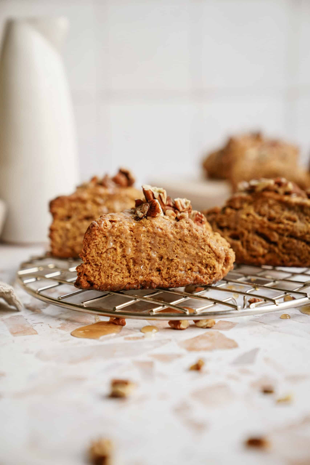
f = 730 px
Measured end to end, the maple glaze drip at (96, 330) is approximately 2.7 cm.
